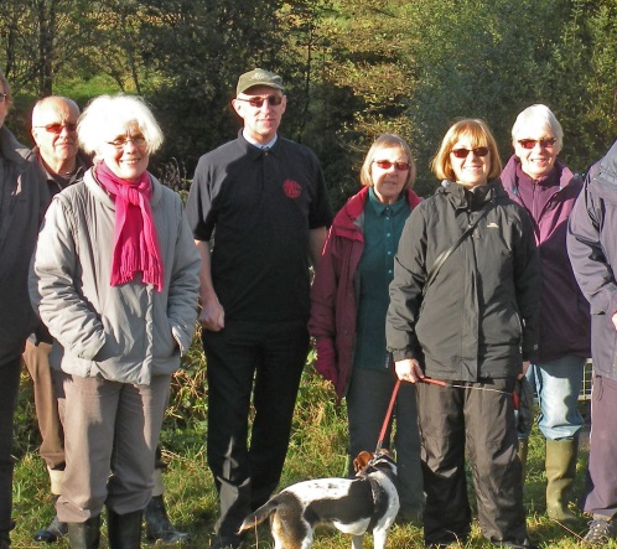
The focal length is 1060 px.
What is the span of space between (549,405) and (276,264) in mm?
1482

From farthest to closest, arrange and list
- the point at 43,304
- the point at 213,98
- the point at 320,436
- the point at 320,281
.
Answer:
the point at 213,98
the point at 320,436
the point at 320,281
the point at 43,304

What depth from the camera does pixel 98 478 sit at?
4.29 m

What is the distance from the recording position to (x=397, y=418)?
17.1ft

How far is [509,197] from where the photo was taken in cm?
473

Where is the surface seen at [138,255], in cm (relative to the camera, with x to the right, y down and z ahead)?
(-67, -7, 416)

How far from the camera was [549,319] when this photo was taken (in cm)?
508

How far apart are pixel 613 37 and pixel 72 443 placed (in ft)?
57.7

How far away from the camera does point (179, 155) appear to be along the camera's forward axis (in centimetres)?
2420

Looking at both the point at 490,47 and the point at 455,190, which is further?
the point at 490,47

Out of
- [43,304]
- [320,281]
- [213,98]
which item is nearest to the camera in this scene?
[43,304]

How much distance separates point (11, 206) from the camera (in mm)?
4406

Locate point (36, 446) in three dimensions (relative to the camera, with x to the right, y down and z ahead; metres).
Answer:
(-1.63, 1.03, 6.36)

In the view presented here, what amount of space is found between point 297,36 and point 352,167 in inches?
179

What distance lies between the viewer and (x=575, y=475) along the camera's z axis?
547 centimetres

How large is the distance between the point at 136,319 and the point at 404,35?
23.3 metres

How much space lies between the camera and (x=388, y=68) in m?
26.0

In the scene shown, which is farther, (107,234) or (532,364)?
(532,364)

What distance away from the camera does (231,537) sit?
486 cm

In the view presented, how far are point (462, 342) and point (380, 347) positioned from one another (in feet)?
1.95

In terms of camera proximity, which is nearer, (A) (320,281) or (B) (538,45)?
(A) (320,281)

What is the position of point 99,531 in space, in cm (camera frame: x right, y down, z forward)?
(-88, 108, 450)

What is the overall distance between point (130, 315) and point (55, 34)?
74.6ft
